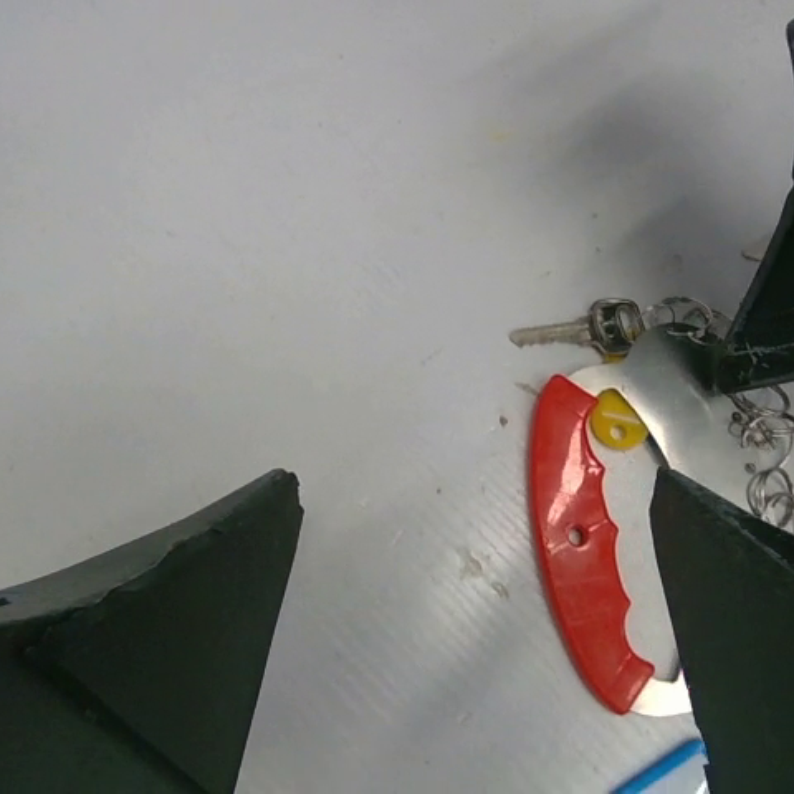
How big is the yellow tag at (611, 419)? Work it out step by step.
Real size ≈ 2.1 cm
Endpoints: (598, 403), (633, 447)
Size in pixels = √((633 − 598)² + (447 − 403)²) = 56 px
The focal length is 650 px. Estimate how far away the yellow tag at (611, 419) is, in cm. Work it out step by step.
Distance = focal length × real size ÷ size in pixels = 650 × 2.1 ÷ 56 = 24.4 cm
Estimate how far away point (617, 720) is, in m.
0.213
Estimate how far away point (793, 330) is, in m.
0.211
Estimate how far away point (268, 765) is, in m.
0.196
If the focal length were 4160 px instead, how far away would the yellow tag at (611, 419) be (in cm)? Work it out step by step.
Distance = focal length × real size ÷ size in pixels = 4160 × 2.1 ÷ 56 = 156.0 cm
